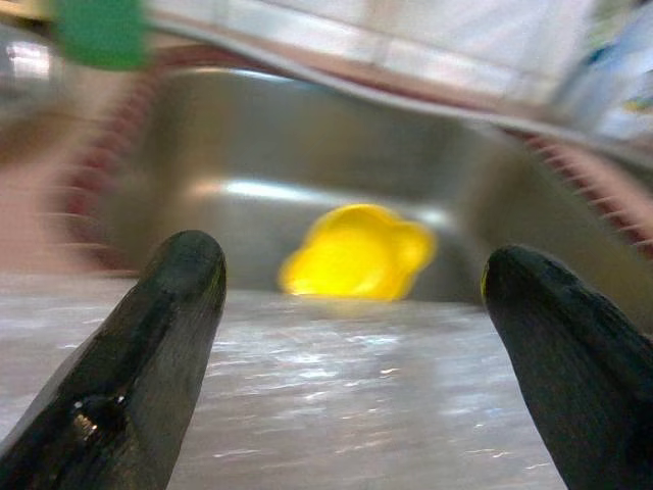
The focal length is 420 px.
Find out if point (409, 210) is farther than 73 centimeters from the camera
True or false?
false
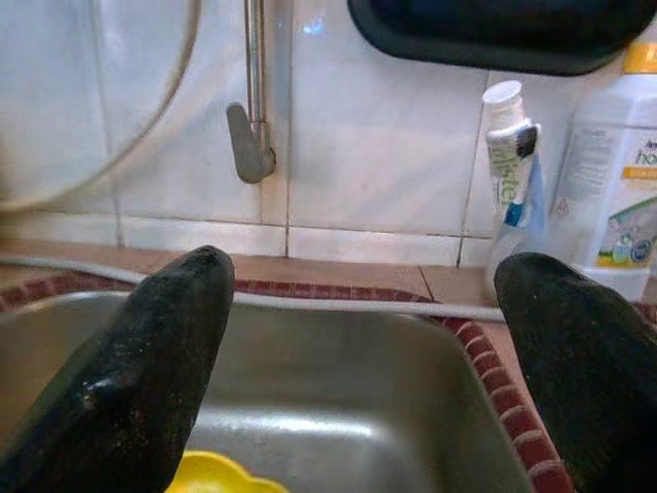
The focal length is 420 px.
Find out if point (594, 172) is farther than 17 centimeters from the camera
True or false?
true
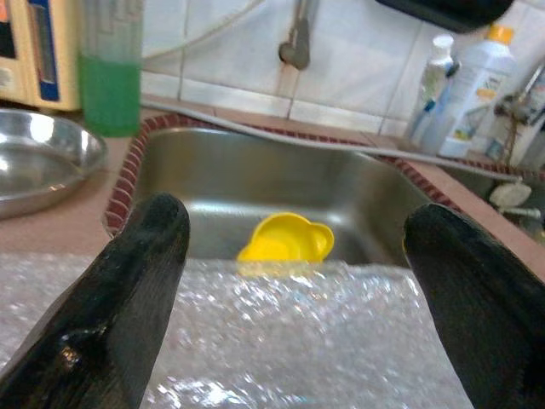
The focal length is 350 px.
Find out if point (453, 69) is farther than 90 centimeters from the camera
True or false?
false
